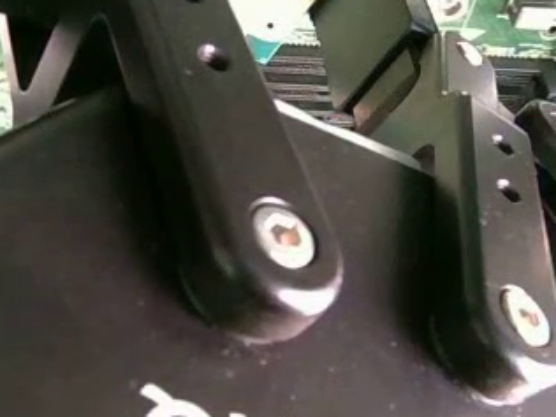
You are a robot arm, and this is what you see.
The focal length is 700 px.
For the surface at 488,2 and the surface at 387,409, whose distance to the camera is larger?
The surface at 488,2 lies farther out.
For the surface at 168,160 and the surface at 514,155, whose distance to the camera is larger?
The surface at 514,155 lies farther out.
Checking: how far is the surface at 289,182 from my camera right now?
Roughly 78 mm from the viewpoint.
camera to the surface at 146,278 distance pls
The depth is 69 mm.
Is it more than 200 mm from the camera to the surface at 219,80? True or false?
False
Quick check: how far is the surface at 219,80 from the surface at 168,160?
It comes to 14 mm.
